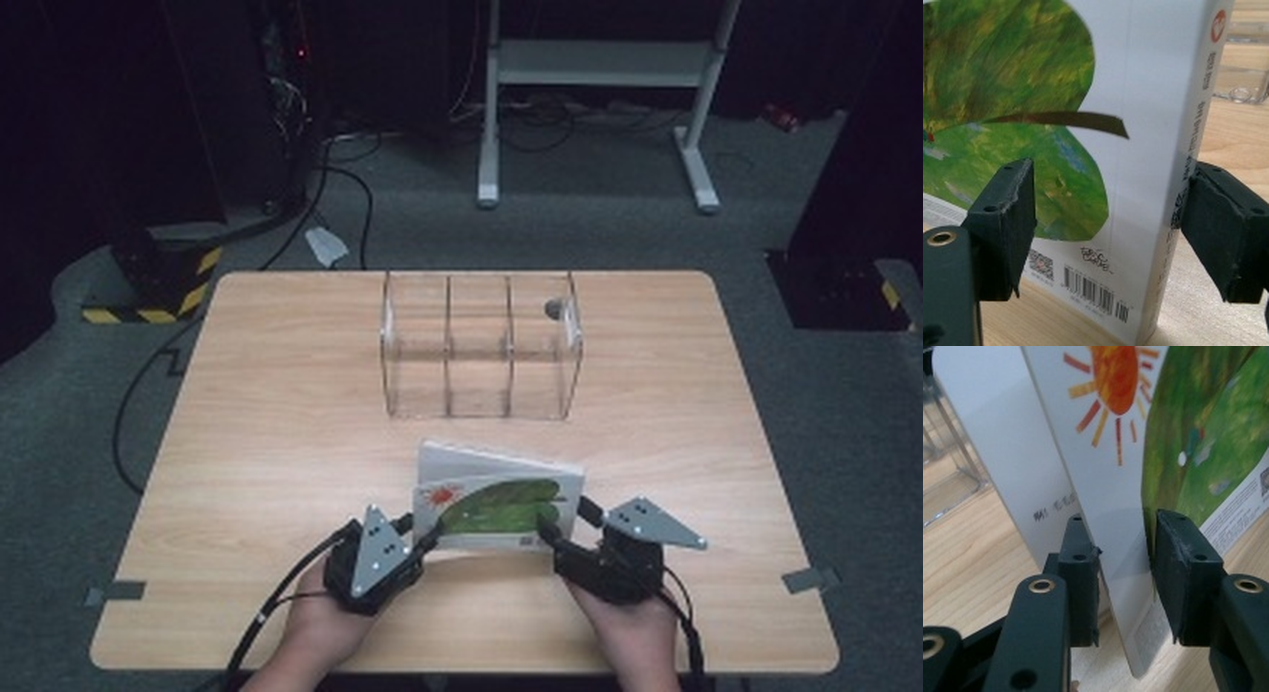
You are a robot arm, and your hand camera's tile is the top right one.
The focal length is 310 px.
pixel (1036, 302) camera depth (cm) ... 15.0
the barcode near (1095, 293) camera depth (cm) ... 11.3
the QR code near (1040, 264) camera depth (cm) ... 13.5
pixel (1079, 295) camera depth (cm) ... 12.4
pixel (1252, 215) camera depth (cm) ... 7.0
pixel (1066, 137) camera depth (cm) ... 8.4
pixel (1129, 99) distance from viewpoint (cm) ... 7.1
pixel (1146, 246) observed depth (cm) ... 8.6
